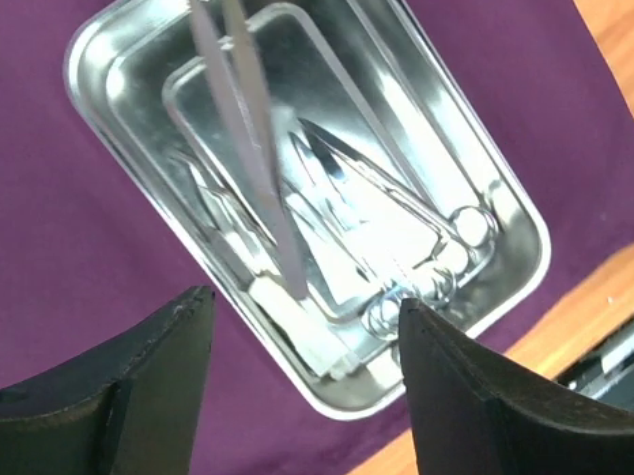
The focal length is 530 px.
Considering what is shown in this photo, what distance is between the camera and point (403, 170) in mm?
316

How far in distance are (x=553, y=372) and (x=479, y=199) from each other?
5.12 inches

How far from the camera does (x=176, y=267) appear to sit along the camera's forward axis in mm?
299

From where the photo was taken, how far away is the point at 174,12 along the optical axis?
0.916ft

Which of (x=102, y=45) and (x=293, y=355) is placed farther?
(x=293, y=355)

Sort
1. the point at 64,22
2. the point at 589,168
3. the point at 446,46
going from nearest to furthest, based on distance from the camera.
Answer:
the point at 64,22 < the point at 446,46 < the point at 589,168

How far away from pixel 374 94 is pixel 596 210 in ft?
0.526

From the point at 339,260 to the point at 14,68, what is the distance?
0.204 meters

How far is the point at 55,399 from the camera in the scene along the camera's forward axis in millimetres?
70

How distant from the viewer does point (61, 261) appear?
0.288m

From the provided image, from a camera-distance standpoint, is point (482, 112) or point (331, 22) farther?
point (482, 112)

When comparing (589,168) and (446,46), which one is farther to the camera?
(589,168)

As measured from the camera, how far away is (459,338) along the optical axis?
0.354ft

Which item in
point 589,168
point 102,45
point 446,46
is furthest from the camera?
point 589,168

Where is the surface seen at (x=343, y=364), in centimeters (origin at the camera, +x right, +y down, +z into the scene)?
(1.6, 7.6, 31.8)

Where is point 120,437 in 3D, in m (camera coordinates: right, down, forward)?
(-0.029, 0.030, 0.078)

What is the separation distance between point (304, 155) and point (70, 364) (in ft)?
0.749

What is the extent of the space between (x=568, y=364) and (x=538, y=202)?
0.113 m

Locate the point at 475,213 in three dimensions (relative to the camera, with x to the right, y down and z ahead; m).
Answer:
(0.097, -0.015, 0.326)

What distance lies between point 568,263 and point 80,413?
0.331m

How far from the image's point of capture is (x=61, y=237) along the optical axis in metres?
0.286

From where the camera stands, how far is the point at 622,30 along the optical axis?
0.334 meters

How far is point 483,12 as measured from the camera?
0.315 m
